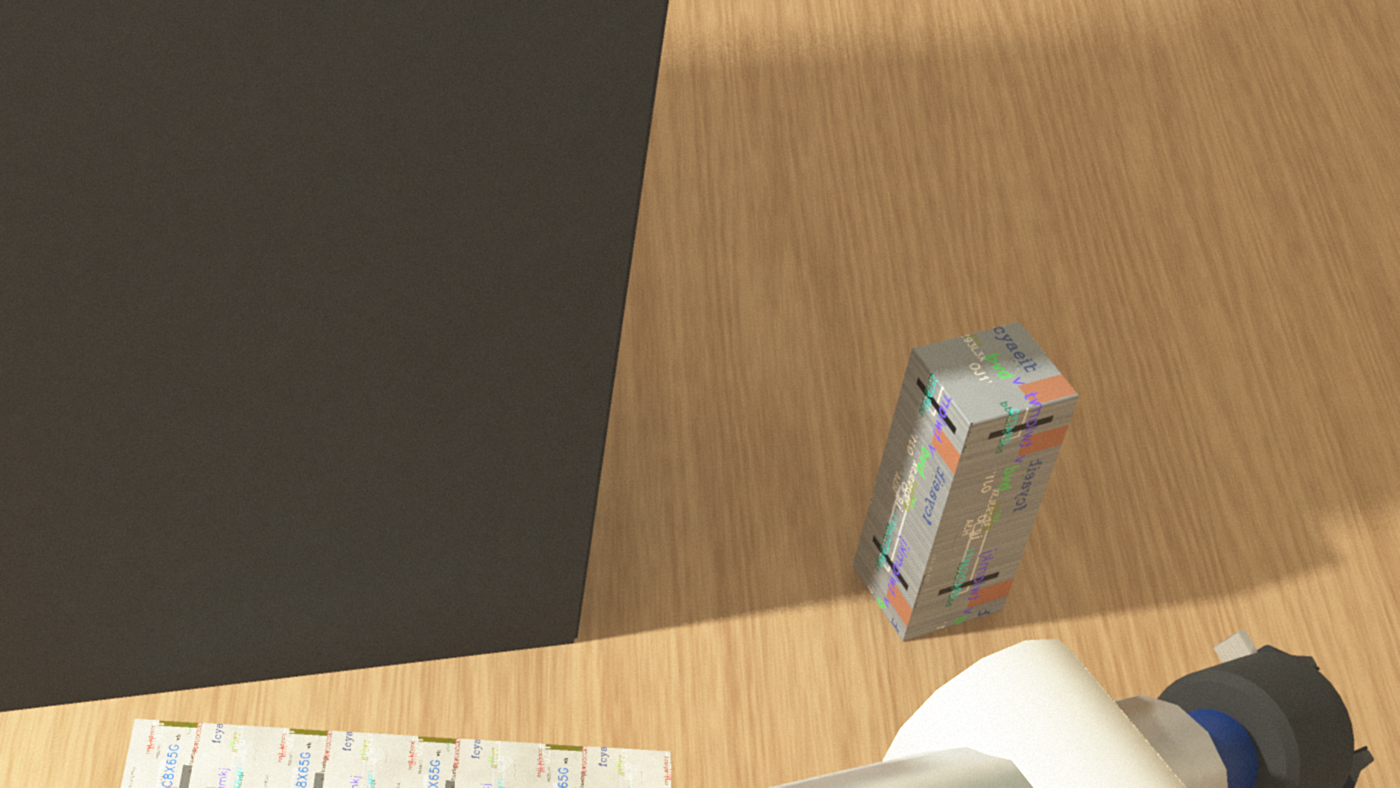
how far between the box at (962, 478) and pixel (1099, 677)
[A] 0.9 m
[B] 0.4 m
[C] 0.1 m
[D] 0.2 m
[D]

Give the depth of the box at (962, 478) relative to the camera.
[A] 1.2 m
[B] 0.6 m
[A]

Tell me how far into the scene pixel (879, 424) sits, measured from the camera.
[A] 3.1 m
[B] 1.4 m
[B]

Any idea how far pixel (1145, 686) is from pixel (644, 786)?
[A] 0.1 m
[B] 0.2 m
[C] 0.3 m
[C]

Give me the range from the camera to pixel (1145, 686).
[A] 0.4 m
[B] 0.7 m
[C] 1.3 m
[C]

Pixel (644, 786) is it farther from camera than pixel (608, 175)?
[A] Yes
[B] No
[A]

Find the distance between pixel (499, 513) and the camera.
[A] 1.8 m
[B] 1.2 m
[B]

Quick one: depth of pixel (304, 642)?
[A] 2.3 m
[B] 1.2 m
[B]

